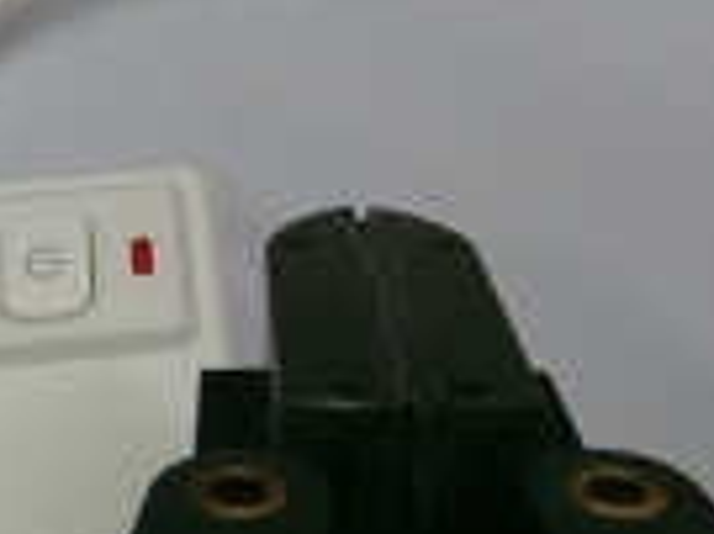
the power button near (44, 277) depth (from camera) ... 15.9 centimeters
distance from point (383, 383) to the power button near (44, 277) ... 9.4 centimeters
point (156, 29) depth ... 22.6 centimeters
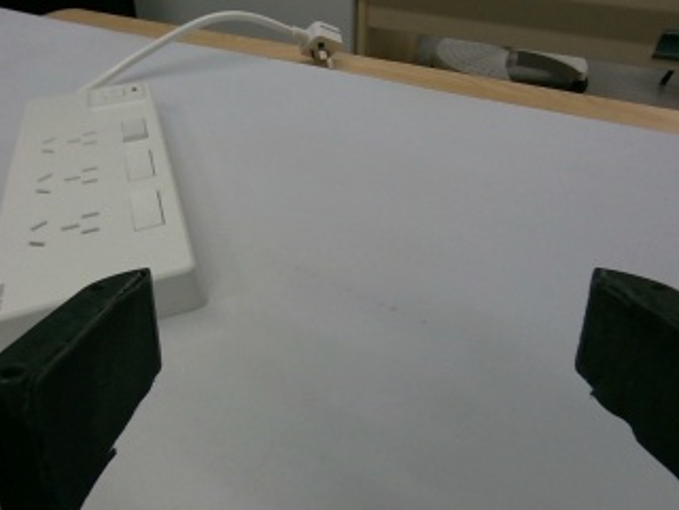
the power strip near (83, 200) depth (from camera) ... 22.8 centimeters
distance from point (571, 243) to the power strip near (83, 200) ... 25.0 centimeters
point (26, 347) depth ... 6.3 centimeters
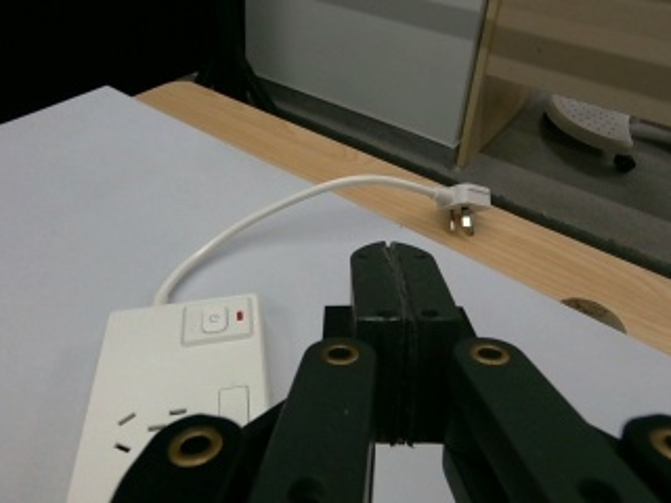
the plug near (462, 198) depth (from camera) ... 35.6 centimeters
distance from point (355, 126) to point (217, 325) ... 150.0 centimeters
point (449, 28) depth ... 126.5 centimeters
